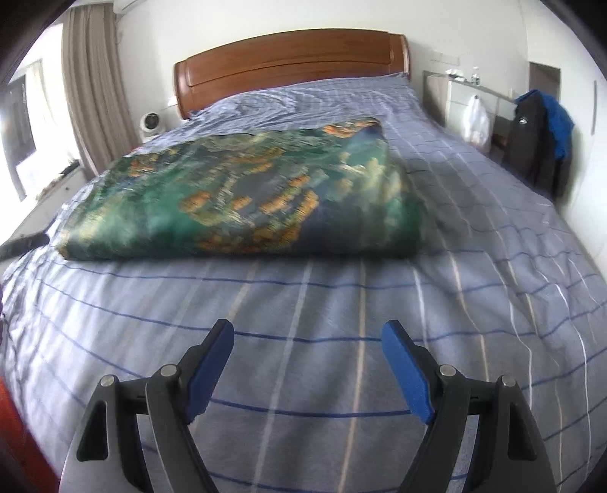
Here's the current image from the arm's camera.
Estimate the real-world distance between the spot at pixel (126, 182) and the spot at pixel (325, 412). I need it in inches. Format: JSON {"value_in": 16.2}
Do you see a folded cloth anywhere? Format: JSON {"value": true}
Where in the image do you see the wooden headboard, and how far from the camera (in inches)? Format: JSON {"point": [292, 61], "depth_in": 47.7}
What's the depth to the blue checked bedsheet located at (342, 303) in inches? Format: JSON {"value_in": 6.9}
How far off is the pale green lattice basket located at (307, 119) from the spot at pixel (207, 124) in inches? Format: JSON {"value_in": null}
ok so the spot at pixel (292, 455) and the spot at pixel (270, 370), which one is further away from the camera in this shot
Format: JSON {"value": "spot at pixel (270, 370)"}
